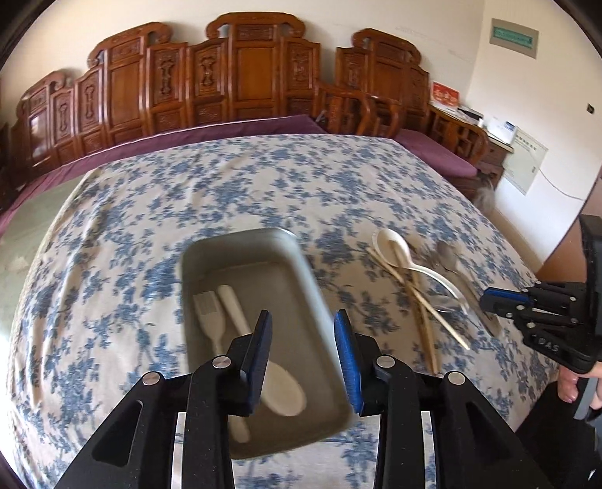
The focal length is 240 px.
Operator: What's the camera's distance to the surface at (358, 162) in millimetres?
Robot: 545
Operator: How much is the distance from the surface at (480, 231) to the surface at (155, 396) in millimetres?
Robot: 561
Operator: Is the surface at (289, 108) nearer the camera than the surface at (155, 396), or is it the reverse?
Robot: surface at (155, 396)
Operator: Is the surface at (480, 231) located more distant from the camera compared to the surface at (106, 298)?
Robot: yes
